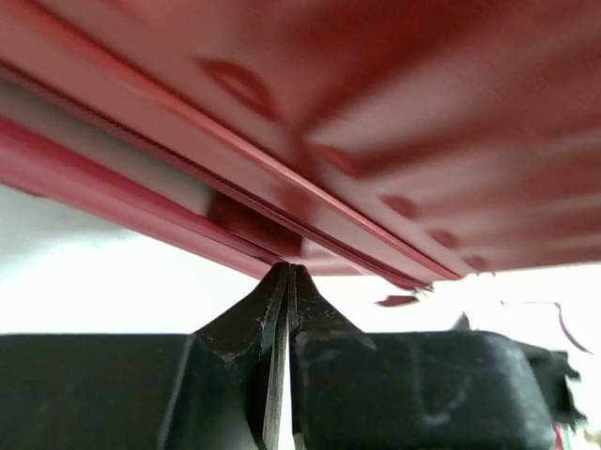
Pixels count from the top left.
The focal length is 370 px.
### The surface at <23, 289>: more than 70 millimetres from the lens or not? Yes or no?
yes

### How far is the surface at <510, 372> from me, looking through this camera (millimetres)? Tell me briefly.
The camera is separated from the surface at <510, 372> by 32 millimetres.

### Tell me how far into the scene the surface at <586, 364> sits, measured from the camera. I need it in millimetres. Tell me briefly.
From the lens, the surface at <586, 364> is about 396 millimetres away.

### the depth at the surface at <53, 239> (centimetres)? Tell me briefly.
Looking through the camera, the surface at <53, 239> is about 17.4 centimetres away.

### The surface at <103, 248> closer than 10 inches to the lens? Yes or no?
yes

